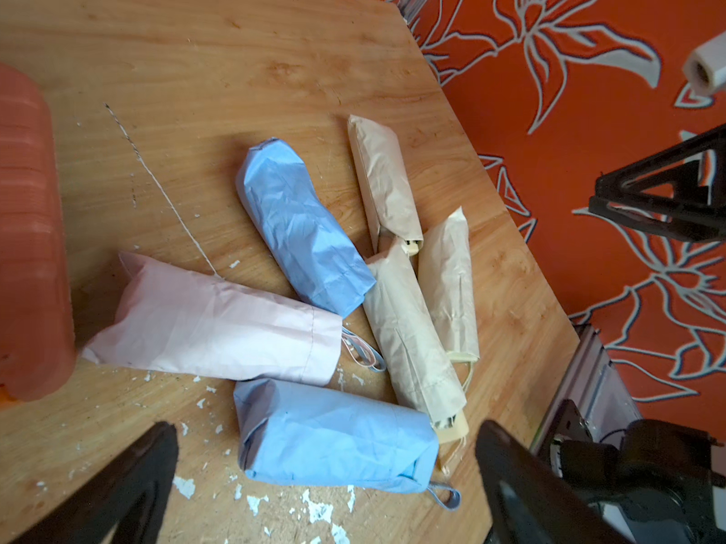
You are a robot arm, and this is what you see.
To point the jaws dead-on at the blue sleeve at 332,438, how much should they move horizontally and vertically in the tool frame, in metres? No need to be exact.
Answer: It's 0.01m right and 0.11m down.
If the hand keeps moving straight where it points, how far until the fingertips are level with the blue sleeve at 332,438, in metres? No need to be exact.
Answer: 0.08m in the pointing direction.
